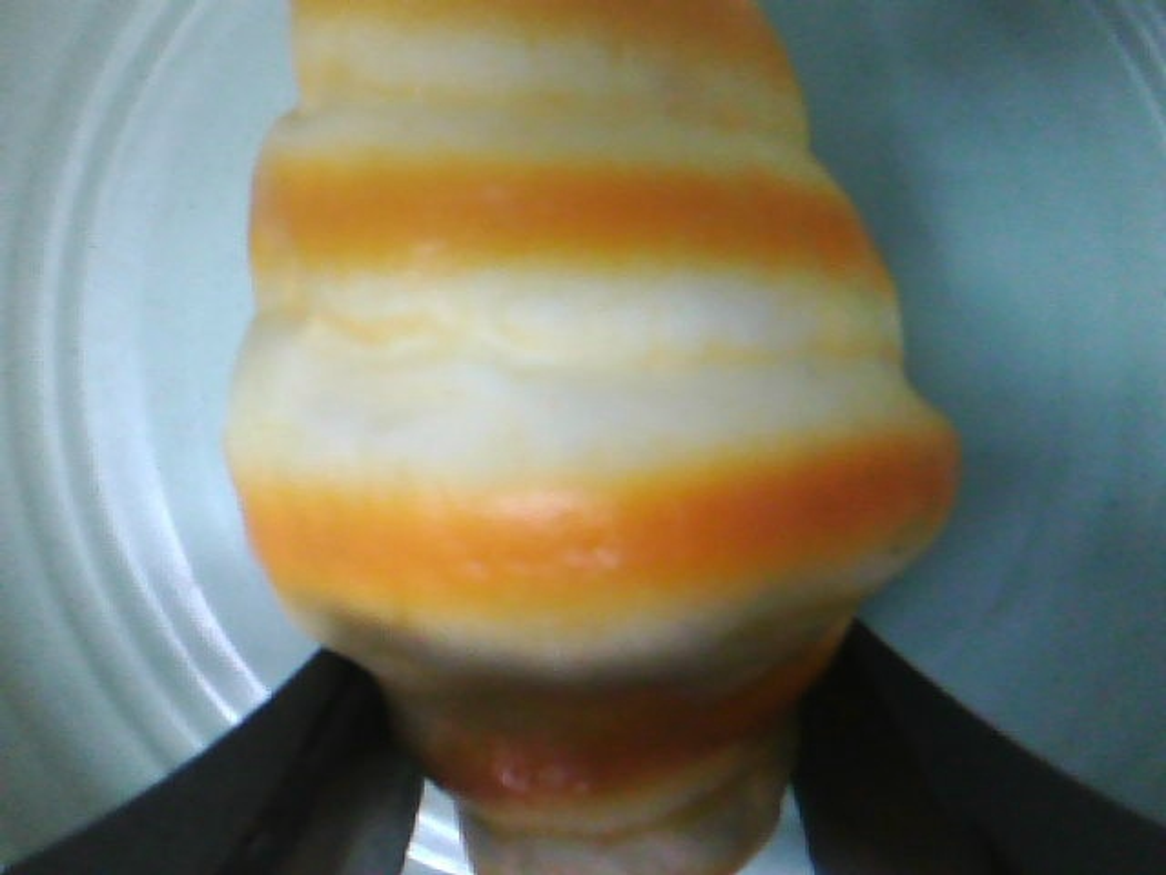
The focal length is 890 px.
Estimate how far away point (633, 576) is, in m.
0.073
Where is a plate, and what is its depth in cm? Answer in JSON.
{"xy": [990, 128], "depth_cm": 11.8}
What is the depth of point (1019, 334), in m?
0.121
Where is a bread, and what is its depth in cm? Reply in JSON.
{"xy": [585, 445], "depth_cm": 7.3}
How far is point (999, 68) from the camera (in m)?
0.117
